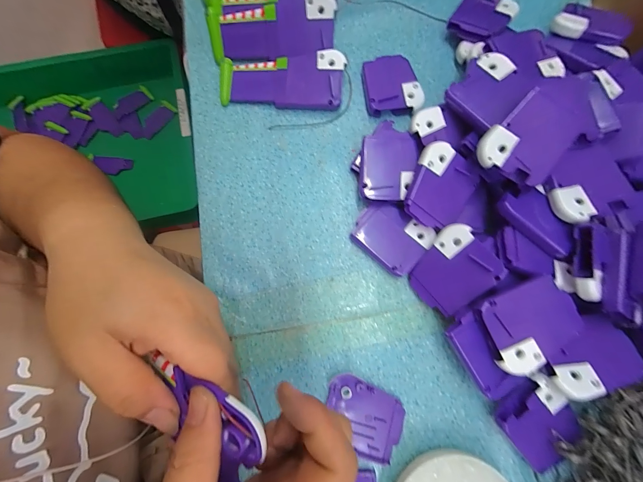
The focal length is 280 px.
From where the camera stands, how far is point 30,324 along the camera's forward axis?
0.600 ft

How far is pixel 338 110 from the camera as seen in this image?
0.899 ft

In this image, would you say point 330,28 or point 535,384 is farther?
point 330,28

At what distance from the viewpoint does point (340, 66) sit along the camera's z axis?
10.38 inches

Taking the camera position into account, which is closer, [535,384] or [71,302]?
[71,302]

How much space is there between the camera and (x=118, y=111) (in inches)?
24.20

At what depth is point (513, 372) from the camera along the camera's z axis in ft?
0.627

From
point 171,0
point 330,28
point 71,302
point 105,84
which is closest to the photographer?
point 71,302

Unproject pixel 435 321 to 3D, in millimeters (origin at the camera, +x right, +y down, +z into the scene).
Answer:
(94, 67, 235)

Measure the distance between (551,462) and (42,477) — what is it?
34.0 centimetres

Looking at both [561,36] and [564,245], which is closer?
[564,245]

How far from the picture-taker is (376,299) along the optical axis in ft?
0.784

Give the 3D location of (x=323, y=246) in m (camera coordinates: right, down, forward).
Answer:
(0.002, 0.005, 0.249)

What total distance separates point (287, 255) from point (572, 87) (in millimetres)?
262

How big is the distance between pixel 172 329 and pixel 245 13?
28.6 centimetres

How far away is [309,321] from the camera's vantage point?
0.235 metres

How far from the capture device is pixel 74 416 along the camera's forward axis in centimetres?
19.6

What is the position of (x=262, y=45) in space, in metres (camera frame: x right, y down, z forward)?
(-0.057, -0.189, 0.275)

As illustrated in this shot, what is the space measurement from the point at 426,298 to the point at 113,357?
0.206m

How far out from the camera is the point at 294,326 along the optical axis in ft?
0.770

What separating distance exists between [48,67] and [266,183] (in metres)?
0.657

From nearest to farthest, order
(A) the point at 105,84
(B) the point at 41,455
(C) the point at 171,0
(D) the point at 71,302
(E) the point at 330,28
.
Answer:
(D) the point at 71,302 → (B) the point at 41,455 → (E) the point at 330,28 → (C) the point at 171,0 → (A) the point at 105,84

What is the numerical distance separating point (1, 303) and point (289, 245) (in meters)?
0.187
